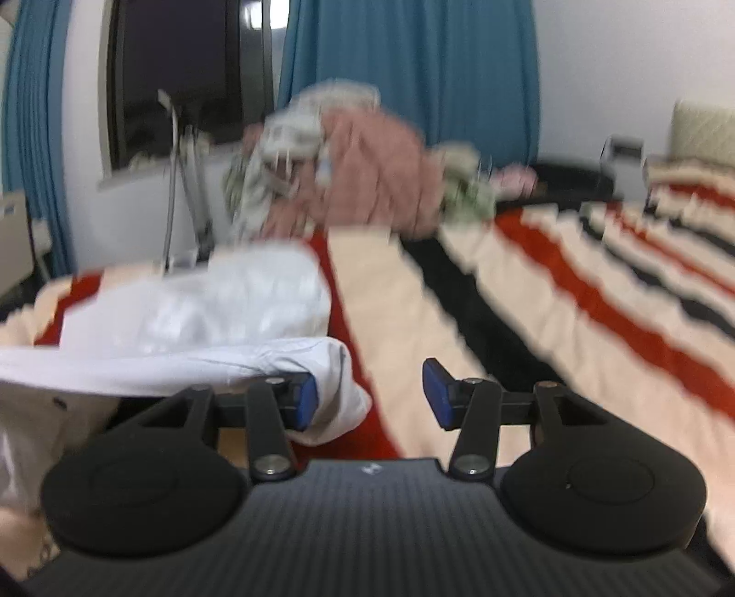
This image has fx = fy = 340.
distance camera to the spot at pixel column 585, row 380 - 35.1 cm
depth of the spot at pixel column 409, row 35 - 145.5 cm
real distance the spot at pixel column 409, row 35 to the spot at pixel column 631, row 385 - 184.9 cm
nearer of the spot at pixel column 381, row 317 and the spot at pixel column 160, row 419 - the spot at pixel column 160, row 419
